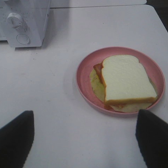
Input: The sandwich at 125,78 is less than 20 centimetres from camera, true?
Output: Nope
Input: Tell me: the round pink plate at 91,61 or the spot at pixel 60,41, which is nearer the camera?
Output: Looks like the round pink plate at 91,61.
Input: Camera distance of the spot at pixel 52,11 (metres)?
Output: Around 0.671 metres.
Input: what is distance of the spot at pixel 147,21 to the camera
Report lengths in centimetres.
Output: Looks like 61.4 centimetres.
